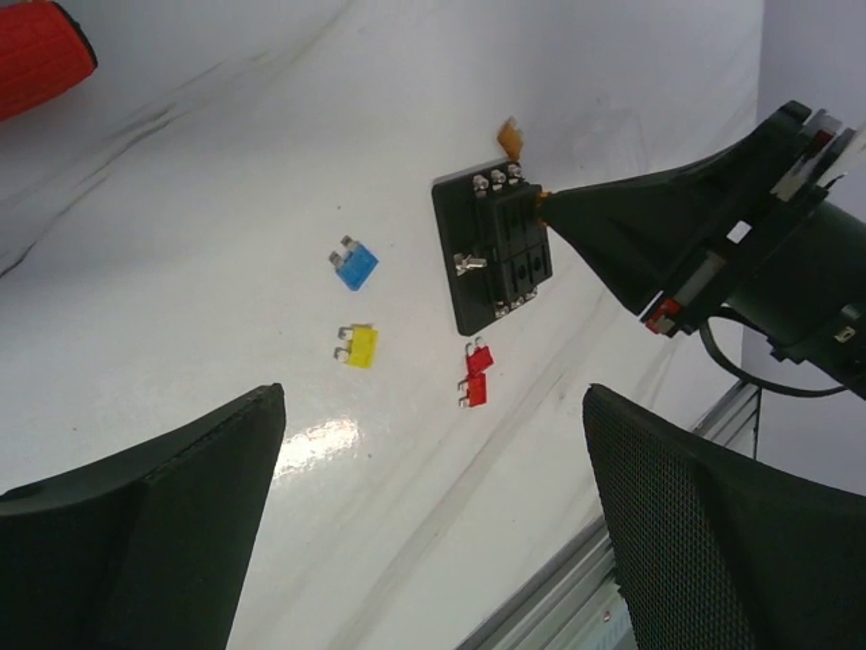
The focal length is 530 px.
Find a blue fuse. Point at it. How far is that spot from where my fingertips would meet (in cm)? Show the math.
Where the fingertips would meet: pixel (410, 391), depth ≈ 15.0 cm
Blue fuse: pixel (356, 264), depth ≈ 24.3 cm
Forward = object depth − fingertip depth = 24.3 − 15.0 = 9.3 cm
Right of the fingertips ≈ -2.9 cm
Down from the fingertips ≈ -4.7 cm
Distance = √(forward² + right² + down²) = √(9.3² + (-2.9)² + (-4.7)²) = 10.8 cm
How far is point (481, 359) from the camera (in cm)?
31.2
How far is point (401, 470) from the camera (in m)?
0.28
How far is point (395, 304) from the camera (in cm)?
26.5
